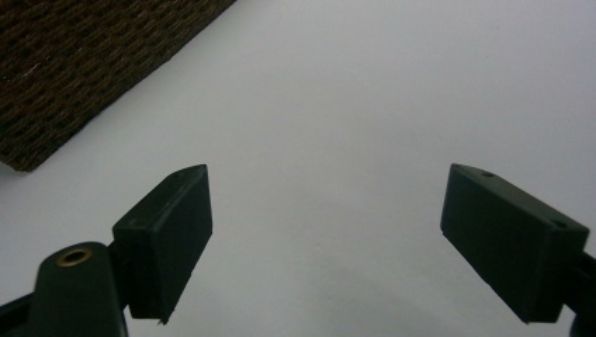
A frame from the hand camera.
Estimate how far from the lens the point at (x=546, y=261) is. (in cm)

Depth: 6.4 cm.

Which is more close to camera, the point at (x=208, y=18) or the point at (x=377, y=183)?

Closer: the point at (x=377, y=183)

From where the camera sits, does the point at (x=471, y=232) lie nearer than the point at (x=274, y=247)? Return a boolean.

True

Please tell me the depth of the point at (x=97, y=100) as seen from the camera. (in cm)

32.1 cm.

From the camera, how far is the point at (x=189, y=110) in cm?

Looks like 29.6 cm.

Distance of the point at (x=471, y=232) relative to the point at (x=97, y=100) in cm?

Approximately 36.2 cm.

